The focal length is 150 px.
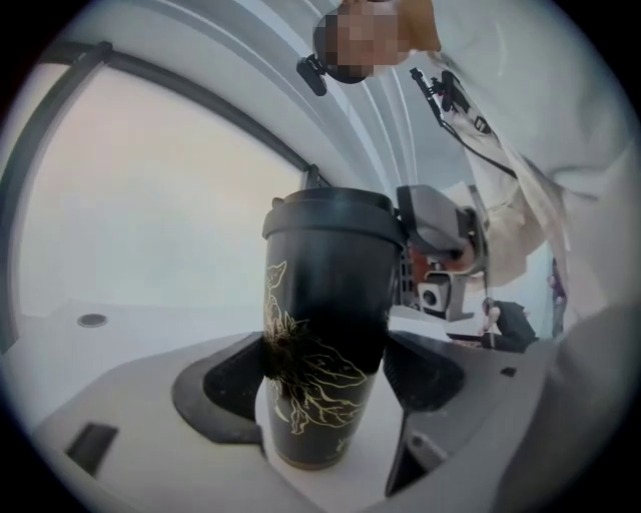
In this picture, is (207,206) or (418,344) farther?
(207,206)

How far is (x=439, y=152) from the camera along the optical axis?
3.634ft

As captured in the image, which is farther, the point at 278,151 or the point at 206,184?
the point at 278,151

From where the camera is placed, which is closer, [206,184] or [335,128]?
[206,184]

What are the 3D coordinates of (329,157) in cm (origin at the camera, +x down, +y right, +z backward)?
(-82.2, 5.5, -110.5)

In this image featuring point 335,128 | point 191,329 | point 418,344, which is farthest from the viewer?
point 335,128

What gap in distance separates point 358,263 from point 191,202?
0.865 m

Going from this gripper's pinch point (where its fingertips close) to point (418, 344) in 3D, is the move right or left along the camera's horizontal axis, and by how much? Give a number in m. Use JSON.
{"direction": "right", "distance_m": 0.047}

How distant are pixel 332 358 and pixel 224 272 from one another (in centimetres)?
82.0

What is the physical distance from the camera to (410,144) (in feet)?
3.432

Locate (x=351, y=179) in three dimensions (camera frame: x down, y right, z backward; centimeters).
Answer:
(-79.3, 29.3, -141.9)

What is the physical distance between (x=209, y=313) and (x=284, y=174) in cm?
101.0

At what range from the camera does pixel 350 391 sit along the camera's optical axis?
78 millimetres

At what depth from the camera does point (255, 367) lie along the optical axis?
83mm

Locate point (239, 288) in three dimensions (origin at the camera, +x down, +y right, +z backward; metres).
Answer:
(0.172, -0.462, -0.773)

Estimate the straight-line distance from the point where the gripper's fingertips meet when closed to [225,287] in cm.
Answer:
79.9

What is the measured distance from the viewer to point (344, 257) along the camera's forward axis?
7.4 cm

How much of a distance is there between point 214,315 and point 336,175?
1.472 meters

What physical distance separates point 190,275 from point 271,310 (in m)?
0.767

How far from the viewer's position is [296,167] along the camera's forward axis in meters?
1.096

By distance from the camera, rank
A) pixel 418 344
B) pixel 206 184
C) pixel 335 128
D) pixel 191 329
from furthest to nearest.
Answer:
pixel 335 128 > pixel 206 184 > pixel 191 329 > pixel 418 344

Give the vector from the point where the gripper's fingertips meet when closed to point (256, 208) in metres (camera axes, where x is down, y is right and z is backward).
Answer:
(-0.348, -0.404, -0.736)

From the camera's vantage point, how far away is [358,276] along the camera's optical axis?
0.075 m

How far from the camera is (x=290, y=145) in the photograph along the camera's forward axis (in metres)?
0.956

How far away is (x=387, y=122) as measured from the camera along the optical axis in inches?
33.05

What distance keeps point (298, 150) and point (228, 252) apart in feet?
2.991

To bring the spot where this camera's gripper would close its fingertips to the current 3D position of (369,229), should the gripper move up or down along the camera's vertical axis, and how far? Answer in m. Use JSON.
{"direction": "up", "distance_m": 0.067}
